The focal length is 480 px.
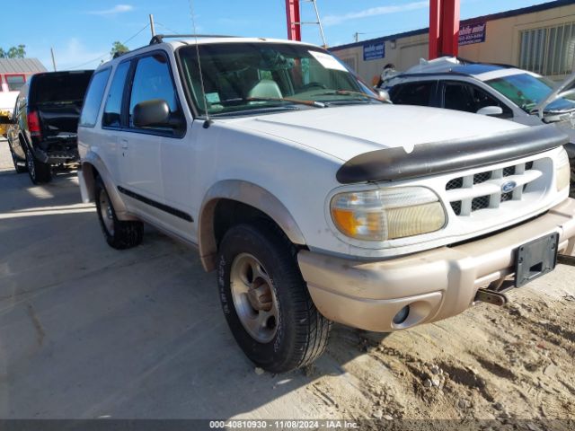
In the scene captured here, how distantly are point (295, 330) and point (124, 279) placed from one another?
2484 millimetres

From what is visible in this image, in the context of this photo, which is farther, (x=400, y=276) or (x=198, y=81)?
(x=198, y=81)

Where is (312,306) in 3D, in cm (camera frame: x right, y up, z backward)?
(12, -45, -239)

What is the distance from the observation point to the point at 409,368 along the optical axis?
9.11ft

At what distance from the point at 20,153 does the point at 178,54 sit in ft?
29.5

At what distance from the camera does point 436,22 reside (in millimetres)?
11891

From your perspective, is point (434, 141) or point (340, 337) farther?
point (340, 337)

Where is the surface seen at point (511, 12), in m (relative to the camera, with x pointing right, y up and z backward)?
(5.67, 5.14, -12.16)

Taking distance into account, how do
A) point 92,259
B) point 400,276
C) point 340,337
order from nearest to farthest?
point 400,276 → point 340,337 → point 92,259

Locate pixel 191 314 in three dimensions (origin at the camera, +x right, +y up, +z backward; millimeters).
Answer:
(-714, -741, -3588)

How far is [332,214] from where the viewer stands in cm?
212

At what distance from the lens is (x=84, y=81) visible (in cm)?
918

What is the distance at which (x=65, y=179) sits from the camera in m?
10.5

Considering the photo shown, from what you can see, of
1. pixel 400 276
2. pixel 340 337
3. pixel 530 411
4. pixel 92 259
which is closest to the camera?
pixel 400 276

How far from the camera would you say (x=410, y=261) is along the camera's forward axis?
208 cm

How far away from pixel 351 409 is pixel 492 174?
1.39 meters

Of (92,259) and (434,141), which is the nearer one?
(434,141)

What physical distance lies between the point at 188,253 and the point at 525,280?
11.2 feet

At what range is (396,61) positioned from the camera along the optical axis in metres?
15.4

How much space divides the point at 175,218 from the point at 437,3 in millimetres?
10689

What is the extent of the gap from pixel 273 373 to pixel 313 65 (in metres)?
2.38

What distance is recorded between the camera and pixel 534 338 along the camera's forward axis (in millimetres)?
2990

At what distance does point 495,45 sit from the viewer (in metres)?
12.8
